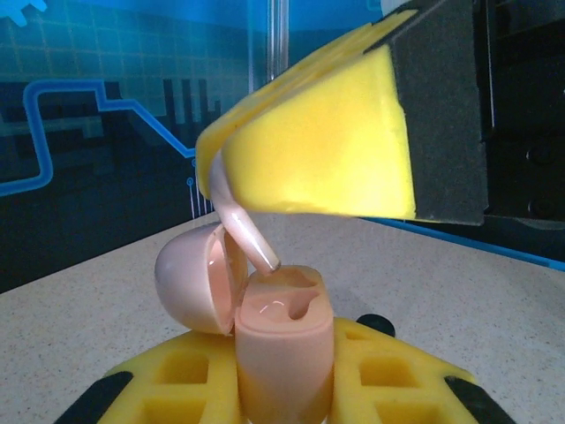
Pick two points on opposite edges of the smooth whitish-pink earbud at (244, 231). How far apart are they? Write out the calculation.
Actual size ≈ 2.8 cm
Opposite edges: (211, 169), (267, 273)
Size in pixels = √((267 - 211)² + (273 - 169)²) = 118 px
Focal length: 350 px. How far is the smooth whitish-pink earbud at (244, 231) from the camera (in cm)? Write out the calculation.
Depth = focal length × actual size / size in pixels = 350 × 2.8 / 118 = 8.3 cm
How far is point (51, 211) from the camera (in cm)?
53.5
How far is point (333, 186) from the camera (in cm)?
6.9
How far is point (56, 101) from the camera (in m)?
0.509
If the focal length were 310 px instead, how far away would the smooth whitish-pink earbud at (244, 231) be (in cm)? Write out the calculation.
Depth = focal length × actual size / size in pixels = 310 × 2.8 / 118 = 7.4 cm
